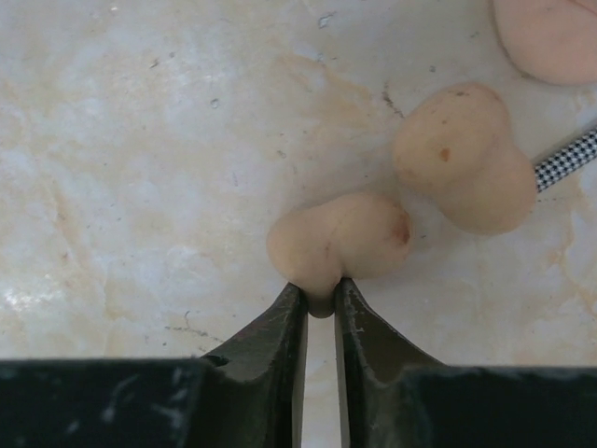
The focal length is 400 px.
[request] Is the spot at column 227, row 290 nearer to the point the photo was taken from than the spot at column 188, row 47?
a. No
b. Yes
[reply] a
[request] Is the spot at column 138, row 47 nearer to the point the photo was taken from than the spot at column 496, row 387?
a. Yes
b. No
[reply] b
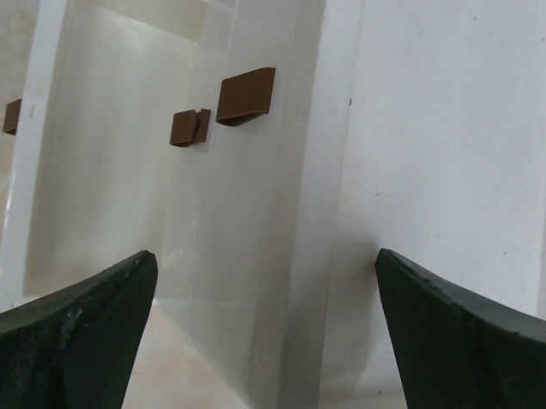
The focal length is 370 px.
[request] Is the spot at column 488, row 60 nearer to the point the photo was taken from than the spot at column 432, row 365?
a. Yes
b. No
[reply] b
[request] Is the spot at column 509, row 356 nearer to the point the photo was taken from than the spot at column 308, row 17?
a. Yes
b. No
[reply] a
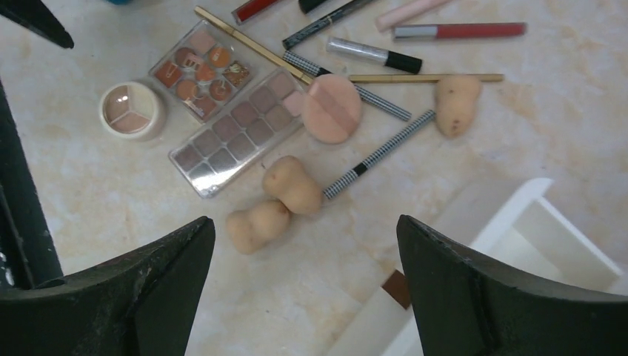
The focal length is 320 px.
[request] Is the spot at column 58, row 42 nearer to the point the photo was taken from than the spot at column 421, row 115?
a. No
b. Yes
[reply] b
